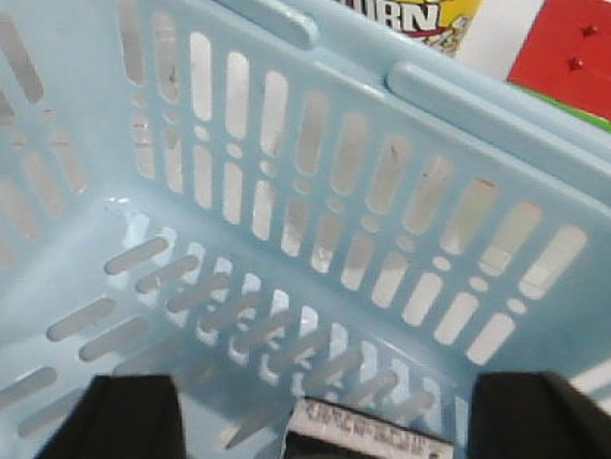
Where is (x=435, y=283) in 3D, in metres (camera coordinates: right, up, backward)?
(0.065, -0.027, -0.358)

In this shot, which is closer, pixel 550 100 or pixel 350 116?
pixel 350 116

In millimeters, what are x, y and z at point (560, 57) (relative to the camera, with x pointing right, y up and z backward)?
(139, 94, -396)

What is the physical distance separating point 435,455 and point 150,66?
0.716ft

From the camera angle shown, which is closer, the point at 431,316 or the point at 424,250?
the point at 424,250

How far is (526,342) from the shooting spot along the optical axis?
13.04 inches

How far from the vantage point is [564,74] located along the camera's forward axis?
1.282 feet

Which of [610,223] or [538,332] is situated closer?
[610,223]

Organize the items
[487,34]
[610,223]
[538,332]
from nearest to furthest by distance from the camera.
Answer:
[610,223]
[538,332]
[487,34]

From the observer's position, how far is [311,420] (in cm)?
32.0

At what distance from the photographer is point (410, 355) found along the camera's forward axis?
1.295 feet

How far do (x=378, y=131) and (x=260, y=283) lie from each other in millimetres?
154

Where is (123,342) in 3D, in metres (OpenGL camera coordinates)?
(-0.097, -0.060, -0.387)

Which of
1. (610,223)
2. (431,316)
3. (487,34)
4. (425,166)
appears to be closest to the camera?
(610,223)

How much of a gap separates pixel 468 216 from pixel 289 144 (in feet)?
0.278

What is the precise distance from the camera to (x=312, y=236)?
0.370 metres

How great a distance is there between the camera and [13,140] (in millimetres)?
341

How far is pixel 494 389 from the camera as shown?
10.7 cm

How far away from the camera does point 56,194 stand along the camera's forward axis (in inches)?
15.25

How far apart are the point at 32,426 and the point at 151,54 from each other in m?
0.191

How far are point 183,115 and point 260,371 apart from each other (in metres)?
0.140

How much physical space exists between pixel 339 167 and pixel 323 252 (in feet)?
0.227

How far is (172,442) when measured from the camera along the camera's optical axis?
0.350 feet
